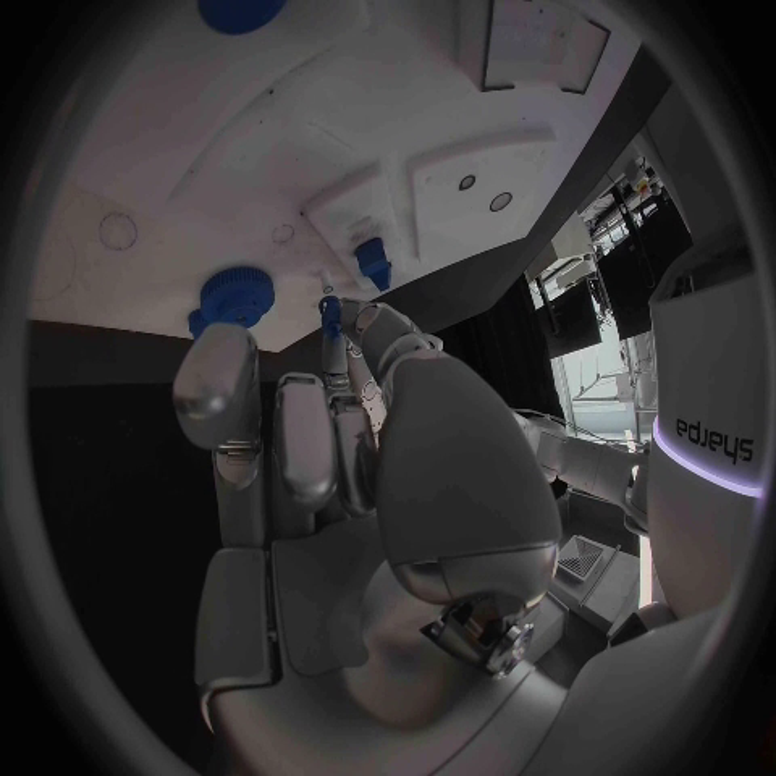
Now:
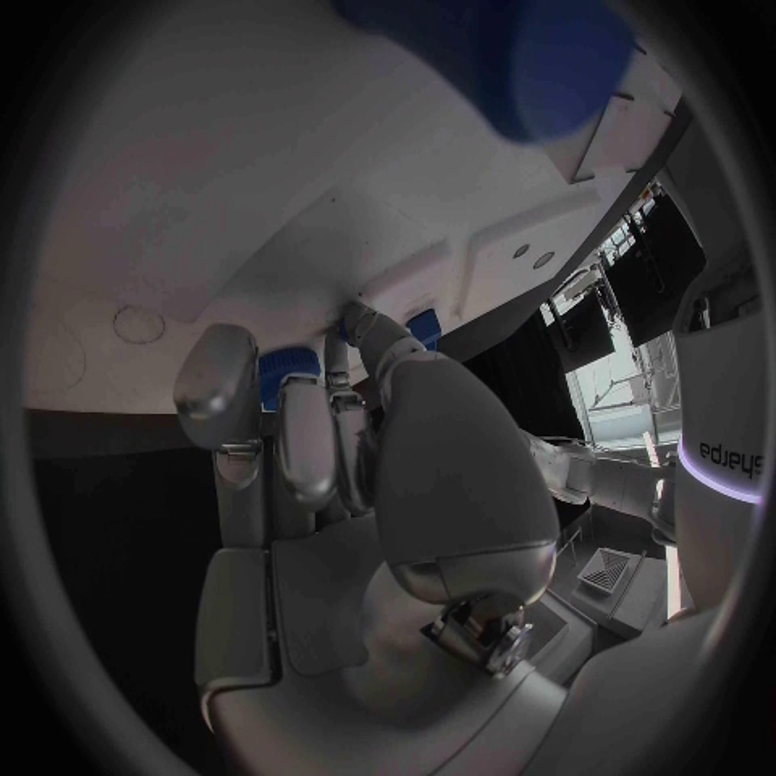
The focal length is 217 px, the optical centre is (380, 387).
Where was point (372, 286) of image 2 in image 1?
[312, 205]
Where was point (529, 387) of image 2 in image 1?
[512, 367]
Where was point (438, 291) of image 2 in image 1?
[381, 218]
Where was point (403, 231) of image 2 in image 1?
[330, 150]
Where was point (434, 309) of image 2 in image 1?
[381, 239]
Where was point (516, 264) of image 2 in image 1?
[465, 199]
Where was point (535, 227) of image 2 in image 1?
[477, 155]
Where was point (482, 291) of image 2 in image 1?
[436, 230]
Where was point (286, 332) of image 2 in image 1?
[238, 249]
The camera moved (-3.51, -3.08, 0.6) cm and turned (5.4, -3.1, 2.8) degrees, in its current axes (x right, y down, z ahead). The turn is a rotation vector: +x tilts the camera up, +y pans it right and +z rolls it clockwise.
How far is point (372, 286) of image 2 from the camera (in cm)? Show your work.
Match in image 1: (312, 205)
Lens distortion: too large to triangulate
Estimated depth ≈ 11.2 cm
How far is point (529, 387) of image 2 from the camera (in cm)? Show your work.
Match in image 1: (512, 367)
Lens distortion: too large to triangulate
Estimated depth ≈ 113.3 cm
